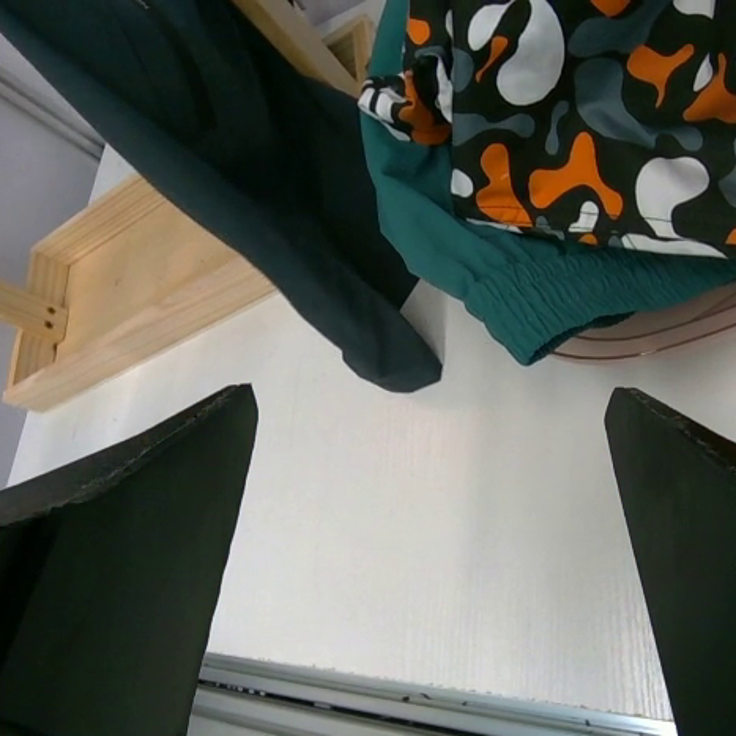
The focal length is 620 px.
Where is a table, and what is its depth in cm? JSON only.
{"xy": [432, 424], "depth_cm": 47.5}
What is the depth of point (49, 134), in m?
0.939
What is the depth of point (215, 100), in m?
0.421
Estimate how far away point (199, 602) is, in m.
0.121
